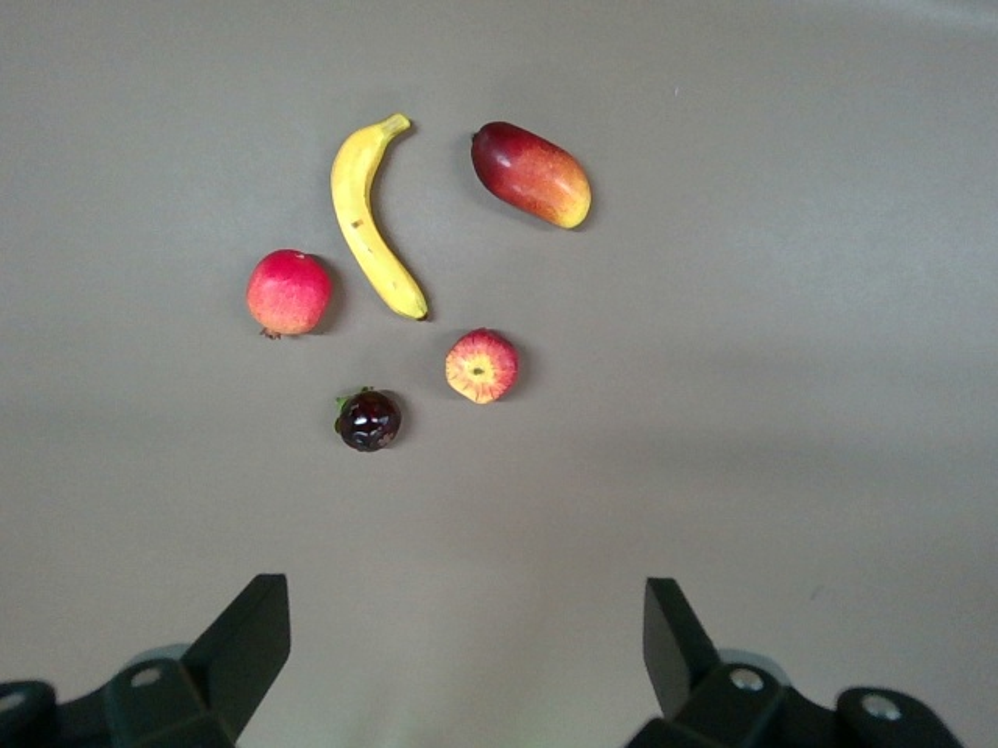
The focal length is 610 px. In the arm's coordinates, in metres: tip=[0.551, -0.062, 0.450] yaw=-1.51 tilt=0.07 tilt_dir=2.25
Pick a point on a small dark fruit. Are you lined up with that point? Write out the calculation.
Small dark fruit: pixel (368, 421)
Where the gripper would land: (518, 385)
Offset right in the picture ~ -0.142 m
Offset up in the picture ~ -0.027 m
Picture right, in the arm's axes = (cos(yaw), sin(yaw)) = (cos(-1.51), sin(-1.51)) = (0.061, -0.998)
Picture up, in the arm's axes = (-sin(yaw), cos(yaw)) = (0.998, 0.061)
Move = offset right * picture right + offset up * picture up = -0.142 * (0.061, -0.998) + (-0.027) * (0.998, 0.061) = (-0.036, 0.140) m
Goal = tip + move = (0.551, -0.062) + (-0.036, 0.140) = (0.515, 0.078) m
Distance to move = sqrt((-0.036)**2 + 0.140**2) = 0.145 m
Lined up (within 0.02 m)? 0.145 >= 0.02, so no
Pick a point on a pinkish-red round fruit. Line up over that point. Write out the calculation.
Pinkish-red round fruit: pixel (289, 289)
Where the gripper would land: (518, 385)
Offset right in the picture ~ -0.202 m
Offset up in the picture ~ 0.099 m
Picture right, in the arm's axes = (cos(yaw), sin(yaw)) = (cos(-1.51), sin(-1.51)) = (0.061, -0.998)
Picture up, in the arm's axes = (-sin(yaw), cos(yaw)) = (0.998, 0.061)
Move = offset right * picture right + offset up * picture up = -0.202 * (0.061, -0.998) + 0.099 * (0.998, 0.061) = (0.086, 0.208) m
Goal = tip + move = (0.551, -0.062) + (0.086, 0.208) = (0.637, 0.146) m
Distance to move = sqrt(0.086**2 + 0.208**2) = 0.225 m
Lined up to begin with (within 0.02 m)? 0.225 >= 0.02, so no
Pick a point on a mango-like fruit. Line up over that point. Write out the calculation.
Mango-like fruit: pixel (521, 167)
Where the gripper would land: (518, 385)
Offset right in the picture ~ 0.008 m
Offset up in the picture ~ 0.200 m
Picture right, in the arm's axes = (cos(yaw), sin(yaw)) = (cos(-1.51), sin(-1.51)) = (0.061, -0.998)
Picture up, in the arm's axes = (-sin(yaw), cos(yaw)) = (0.998, 0.061)
Move = offset right * picture right + offset up * picture up = 0.008 * (0.061, -0.998) + 0.200 * (0.998, 0.061) = (0.200, 0.004) m
Goal = tip + move = (0.551, -0.062) + (0.200, 0.004) = (0.751, -0.058) m
Distance to move = sqrt(0.200**2 + 0.004**2) = 0.200 m
Lined up to begin with (within 0.02 m)? 0.200 >= 0.02, so no
